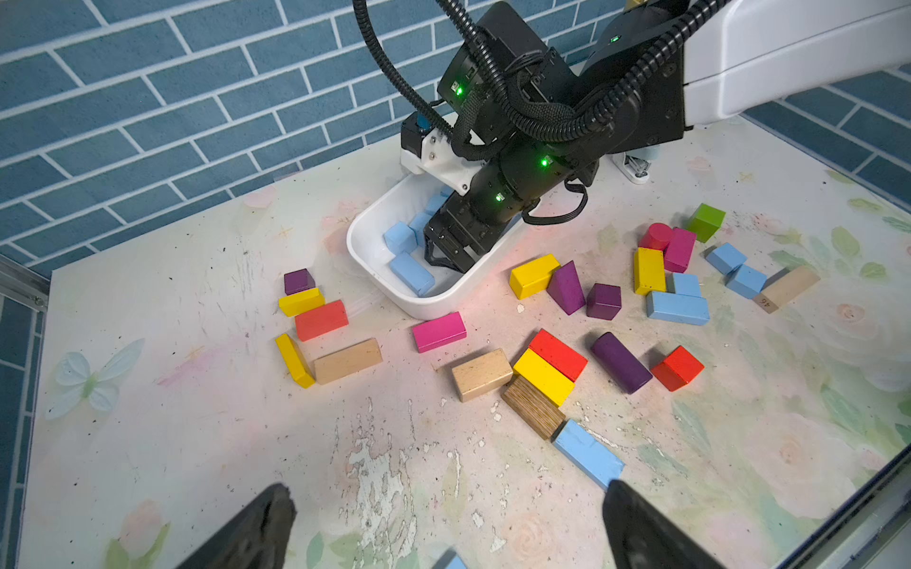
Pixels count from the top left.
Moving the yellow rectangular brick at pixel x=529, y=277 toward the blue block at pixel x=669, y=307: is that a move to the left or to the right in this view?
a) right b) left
a
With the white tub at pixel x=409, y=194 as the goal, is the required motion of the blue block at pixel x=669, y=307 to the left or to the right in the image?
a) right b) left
b
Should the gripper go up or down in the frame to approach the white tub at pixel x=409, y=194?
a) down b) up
b
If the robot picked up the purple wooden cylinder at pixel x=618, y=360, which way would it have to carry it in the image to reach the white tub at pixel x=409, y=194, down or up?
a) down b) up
b
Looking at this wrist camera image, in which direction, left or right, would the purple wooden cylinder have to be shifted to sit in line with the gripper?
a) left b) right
a
